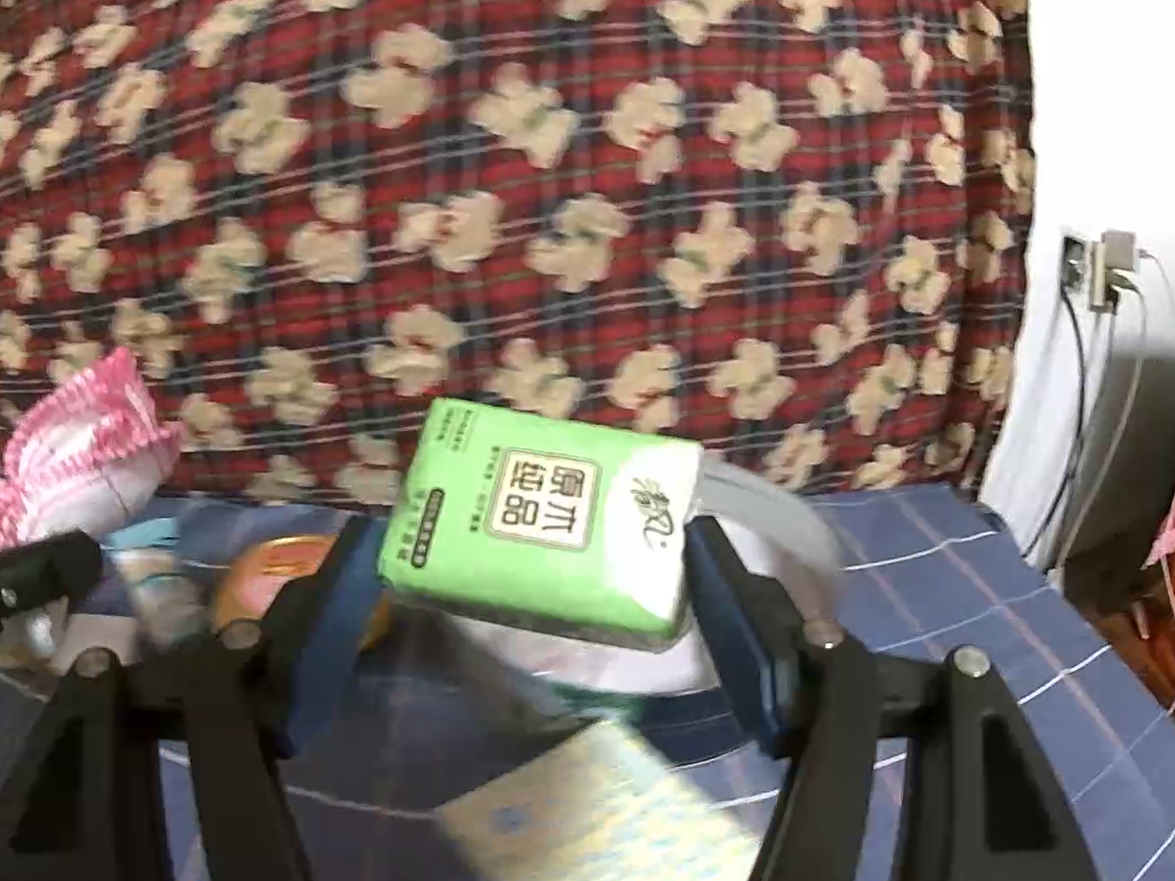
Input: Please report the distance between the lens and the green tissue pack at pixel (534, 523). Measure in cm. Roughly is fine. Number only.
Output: 11
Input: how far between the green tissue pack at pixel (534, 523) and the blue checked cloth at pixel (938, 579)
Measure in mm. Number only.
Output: 431
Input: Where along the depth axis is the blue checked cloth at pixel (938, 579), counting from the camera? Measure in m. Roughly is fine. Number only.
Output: 0.34
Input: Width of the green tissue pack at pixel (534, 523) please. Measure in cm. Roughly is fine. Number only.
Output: 6
